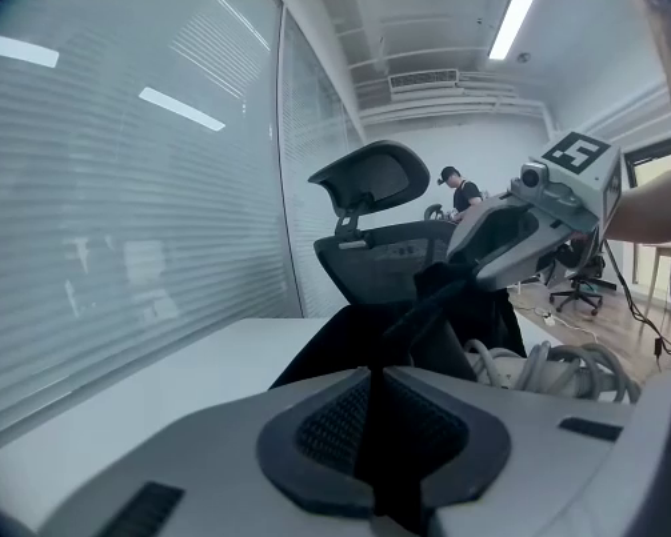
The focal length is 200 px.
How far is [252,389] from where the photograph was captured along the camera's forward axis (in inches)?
8.64

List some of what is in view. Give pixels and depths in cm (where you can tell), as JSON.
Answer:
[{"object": "chair", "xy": [375, 180], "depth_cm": 47.7}, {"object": "person", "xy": [456, 188]}, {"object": "bag", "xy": [342, 340]}]

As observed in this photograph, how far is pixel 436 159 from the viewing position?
2525 mm

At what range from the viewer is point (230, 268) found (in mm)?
522

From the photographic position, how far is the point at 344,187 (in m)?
0.536

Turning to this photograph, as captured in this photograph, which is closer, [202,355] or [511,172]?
[202,355]

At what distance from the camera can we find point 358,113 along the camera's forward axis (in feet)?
7.937

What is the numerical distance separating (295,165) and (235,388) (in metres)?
0.874

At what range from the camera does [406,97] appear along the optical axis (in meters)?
2.115

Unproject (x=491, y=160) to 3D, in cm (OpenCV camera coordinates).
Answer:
(229.8, -166.5, 223.0)

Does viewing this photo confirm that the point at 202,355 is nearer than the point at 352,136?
Yes

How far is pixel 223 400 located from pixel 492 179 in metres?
3.547

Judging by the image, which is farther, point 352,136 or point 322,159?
point 352,136

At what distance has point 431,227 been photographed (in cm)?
38.6

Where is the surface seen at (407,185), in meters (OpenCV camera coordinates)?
(0.173, -0.206, 0.450)

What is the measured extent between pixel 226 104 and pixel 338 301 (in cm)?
102.8

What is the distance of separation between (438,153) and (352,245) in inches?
118.31

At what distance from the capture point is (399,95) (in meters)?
2.098
